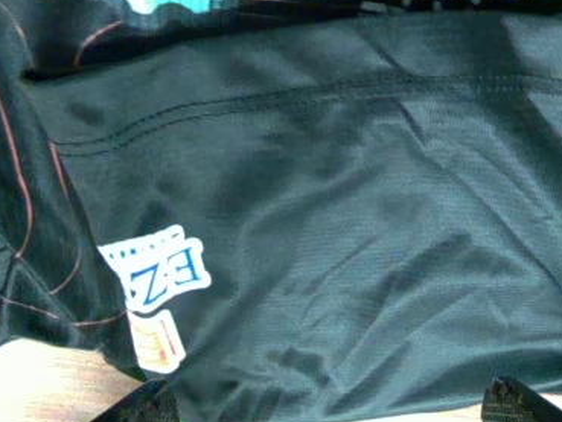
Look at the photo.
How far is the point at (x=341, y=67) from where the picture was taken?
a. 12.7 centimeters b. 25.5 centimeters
a
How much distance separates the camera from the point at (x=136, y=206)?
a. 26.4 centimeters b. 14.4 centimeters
b
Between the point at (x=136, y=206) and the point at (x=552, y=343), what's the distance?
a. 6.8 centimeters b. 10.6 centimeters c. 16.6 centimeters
c
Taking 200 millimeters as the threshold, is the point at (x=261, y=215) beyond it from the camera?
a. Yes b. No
b
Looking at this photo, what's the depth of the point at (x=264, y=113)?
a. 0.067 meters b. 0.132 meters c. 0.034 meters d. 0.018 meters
b
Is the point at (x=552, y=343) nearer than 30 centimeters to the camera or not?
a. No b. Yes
b
